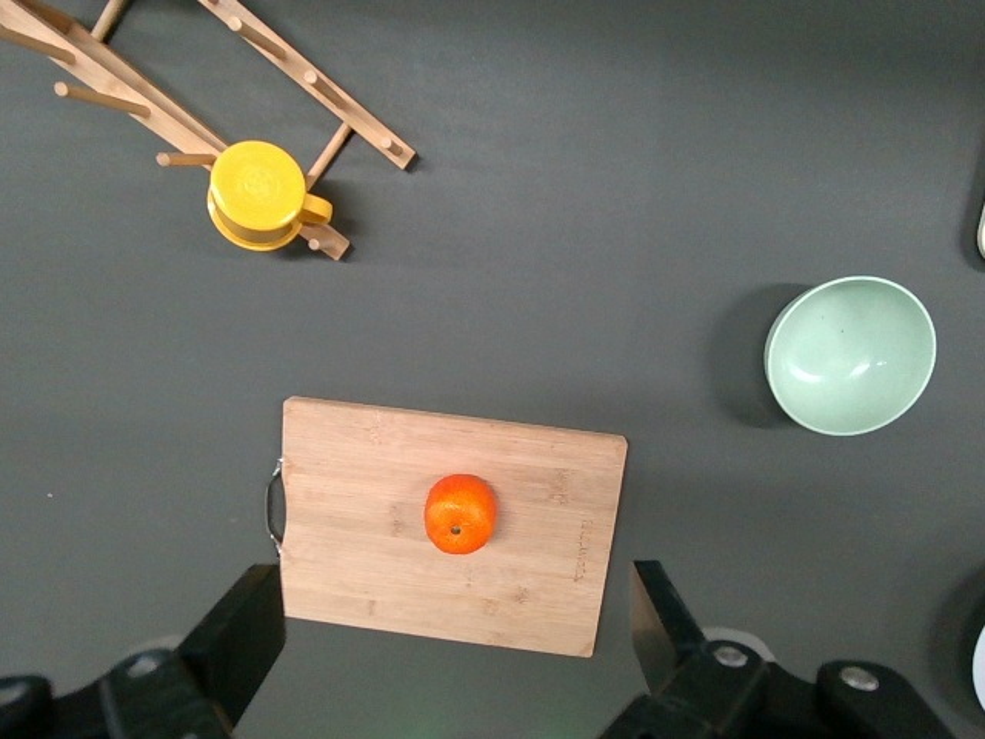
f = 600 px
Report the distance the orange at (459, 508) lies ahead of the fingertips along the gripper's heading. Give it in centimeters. ~35.6 cm.
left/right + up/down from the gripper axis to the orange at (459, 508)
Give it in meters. 0.024 m left, then 0.086 m down.
